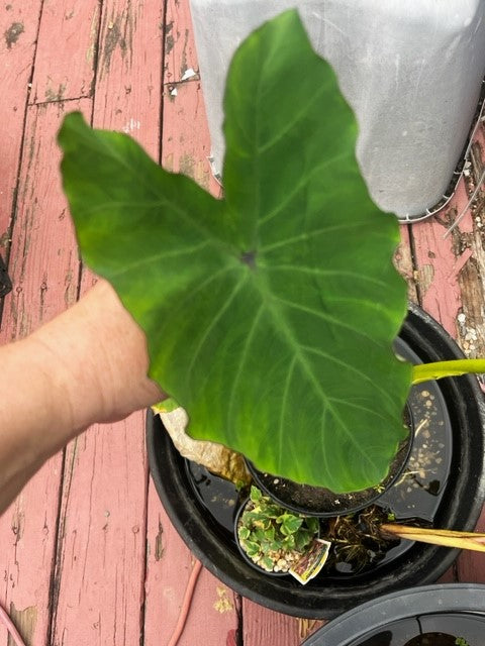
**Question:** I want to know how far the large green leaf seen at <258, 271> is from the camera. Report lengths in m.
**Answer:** 0.79

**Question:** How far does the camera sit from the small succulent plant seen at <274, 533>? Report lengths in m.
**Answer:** 1.13

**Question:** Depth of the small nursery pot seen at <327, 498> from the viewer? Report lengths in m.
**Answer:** 1.12

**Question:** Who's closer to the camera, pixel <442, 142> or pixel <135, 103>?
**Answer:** pixel <442, 142>

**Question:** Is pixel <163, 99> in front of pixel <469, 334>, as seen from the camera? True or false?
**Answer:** False

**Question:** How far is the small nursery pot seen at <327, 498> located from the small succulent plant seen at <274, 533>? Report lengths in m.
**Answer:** 0.08

